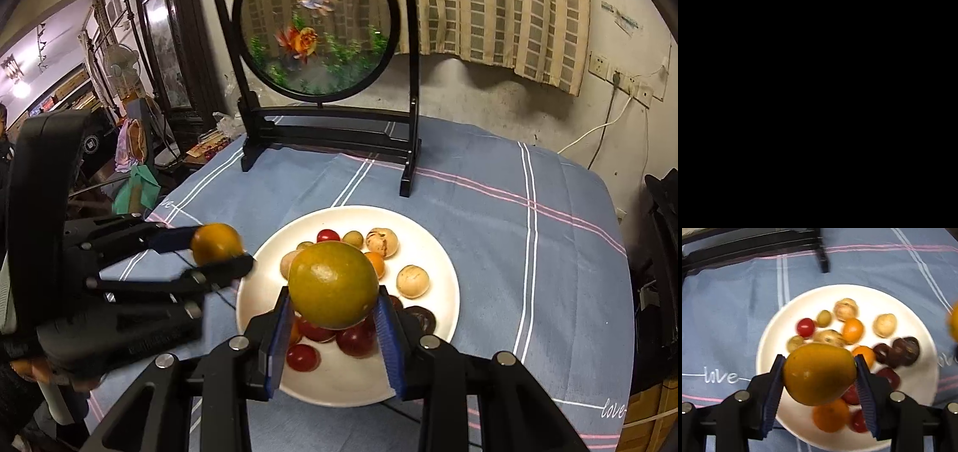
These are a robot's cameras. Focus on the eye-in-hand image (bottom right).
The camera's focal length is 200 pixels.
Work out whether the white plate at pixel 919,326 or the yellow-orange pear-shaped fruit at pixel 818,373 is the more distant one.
white plate
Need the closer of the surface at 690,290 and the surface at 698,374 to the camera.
surface at 698,374
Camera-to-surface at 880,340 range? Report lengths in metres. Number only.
0.300
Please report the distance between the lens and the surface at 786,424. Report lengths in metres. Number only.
0.218
